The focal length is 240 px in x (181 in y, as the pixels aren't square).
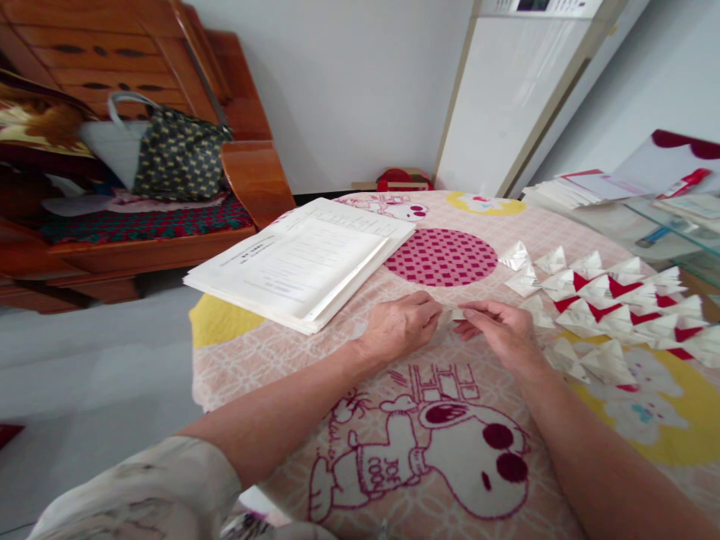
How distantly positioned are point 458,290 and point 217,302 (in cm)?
38.7

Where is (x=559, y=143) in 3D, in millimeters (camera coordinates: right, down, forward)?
(965, -811, 1024)

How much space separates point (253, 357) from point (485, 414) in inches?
11.90

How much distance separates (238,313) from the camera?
1.259 ft

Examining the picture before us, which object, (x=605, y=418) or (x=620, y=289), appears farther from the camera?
(x=620, y=289)

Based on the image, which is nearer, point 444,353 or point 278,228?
point 444,353

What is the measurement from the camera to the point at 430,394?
0.271 metres

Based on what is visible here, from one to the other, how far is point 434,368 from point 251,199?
75.3cm

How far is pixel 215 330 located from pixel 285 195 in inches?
22.74

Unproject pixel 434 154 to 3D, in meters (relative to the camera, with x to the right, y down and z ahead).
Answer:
(0.404, -0.807, 1.234)

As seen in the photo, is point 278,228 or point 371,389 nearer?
point 371,389

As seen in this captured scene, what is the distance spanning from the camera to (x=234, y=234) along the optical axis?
83.5 centimetres

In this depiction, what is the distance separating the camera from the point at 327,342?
0.334 metres

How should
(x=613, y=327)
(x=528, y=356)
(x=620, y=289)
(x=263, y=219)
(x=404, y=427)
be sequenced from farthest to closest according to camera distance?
(x=263, y=219) → (x=620, y=289) → (x=613, y=327) → (x=404, y=427) → (x=528, y=356)

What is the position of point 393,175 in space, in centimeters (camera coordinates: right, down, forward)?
(19.9, -68.7, 131.3)

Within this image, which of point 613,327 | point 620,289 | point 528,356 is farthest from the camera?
point 620,289

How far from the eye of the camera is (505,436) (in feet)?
0.753

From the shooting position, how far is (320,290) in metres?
0.380

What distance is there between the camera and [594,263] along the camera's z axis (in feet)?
1.279

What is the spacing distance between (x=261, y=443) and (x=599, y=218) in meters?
1.252

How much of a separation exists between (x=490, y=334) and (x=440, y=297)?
0.441 ft

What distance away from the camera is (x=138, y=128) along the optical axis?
86.9cm

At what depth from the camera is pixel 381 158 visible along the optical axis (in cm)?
127.0
